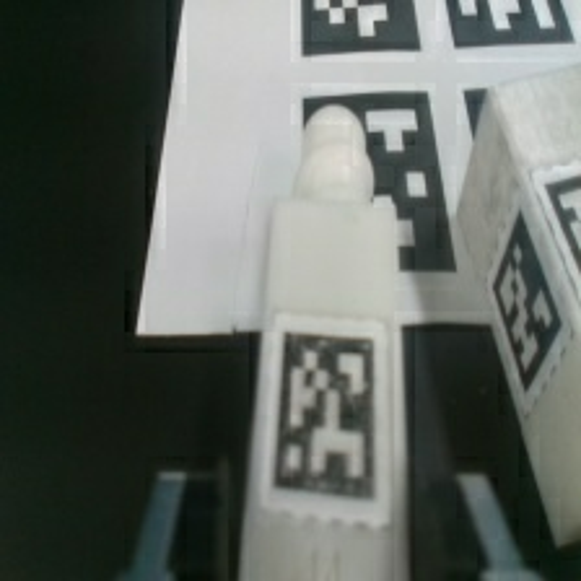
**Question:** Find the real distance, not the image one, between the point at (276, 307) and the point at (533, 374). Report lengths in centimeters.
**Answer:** around 6.9 cm

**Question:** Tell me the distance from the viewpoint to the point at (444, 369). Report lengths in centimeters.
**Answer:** around 11.8 cm

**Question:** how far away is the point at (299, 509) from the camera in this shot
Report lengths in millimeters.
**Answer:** around 65 mm

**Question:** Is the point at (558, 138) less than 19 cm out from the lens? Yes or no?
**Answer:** yes

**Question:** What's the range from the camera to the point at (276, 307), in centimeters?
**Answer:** around 7.8 cm

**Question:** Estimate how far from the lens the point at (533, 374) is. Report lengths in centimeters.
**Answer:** around 10.3 cm

